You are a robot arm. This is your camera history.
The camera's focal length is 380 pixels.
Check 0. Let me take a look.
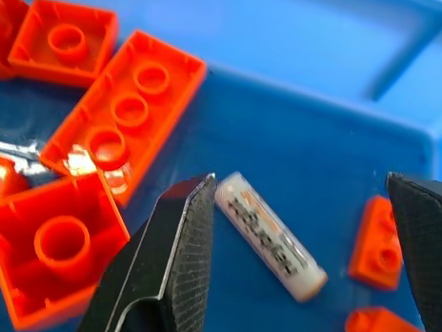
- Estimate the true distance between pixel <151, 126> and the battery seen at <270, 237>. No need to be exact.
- 0.06 m
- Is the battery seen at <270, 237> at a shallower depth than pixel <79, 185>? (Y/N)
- N
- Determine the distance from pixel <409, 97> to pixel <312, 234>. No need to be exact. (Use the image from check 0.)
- 0.07 m
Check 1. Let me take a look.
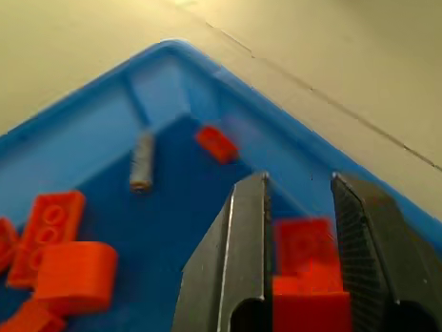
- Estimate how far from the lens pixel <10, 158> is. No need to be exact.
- 0.23 m
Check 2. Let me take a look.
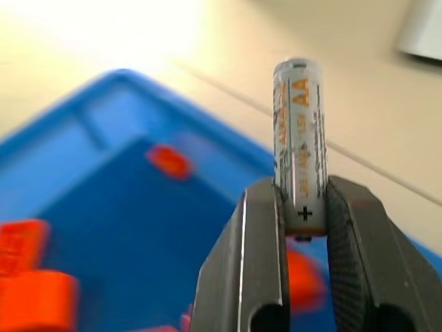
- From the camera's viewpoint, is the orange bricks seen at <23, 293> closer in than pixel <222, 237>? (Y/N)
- N
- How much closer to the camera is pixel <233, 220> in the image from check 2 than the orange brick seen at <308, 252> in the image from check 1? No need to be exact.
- 0.11 m
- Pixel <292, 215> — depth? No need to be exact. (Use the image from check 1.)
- 0.21 m
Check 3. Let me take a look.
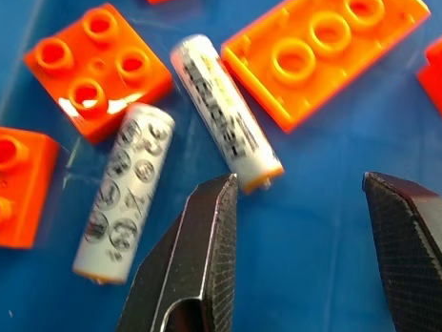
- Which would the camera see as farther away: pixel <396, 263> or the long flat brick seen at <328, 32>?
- the long flat brick seen at <328, 32>
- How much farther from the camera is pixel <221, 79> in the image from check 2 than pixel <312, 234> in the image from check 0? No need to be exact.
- 0.19 m
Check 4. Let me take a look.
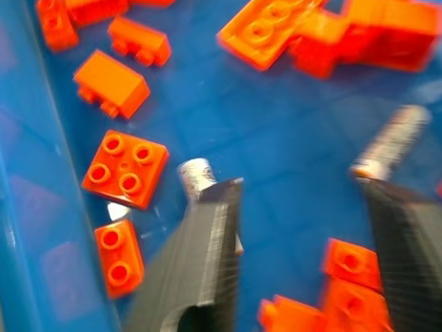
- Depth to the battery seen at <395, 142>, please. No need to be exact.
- 0.17 m
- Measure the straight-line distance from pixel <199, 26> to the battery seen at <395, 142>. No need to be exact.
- 0.12 m
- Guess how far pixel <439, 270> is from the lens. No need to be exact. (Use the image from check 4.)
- 0.06 m
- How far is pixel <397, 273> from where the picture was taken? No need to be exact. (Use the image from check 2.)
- 0.06 m
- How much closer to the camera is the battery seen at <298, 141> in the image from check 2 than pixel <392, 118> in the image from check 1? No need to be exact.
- 0.15 m
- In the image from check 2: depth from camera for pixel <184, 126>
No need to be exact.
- 0.24 m
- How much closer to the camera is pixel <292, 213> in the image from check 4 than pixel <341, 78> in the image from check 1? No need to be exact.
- 0.12 m
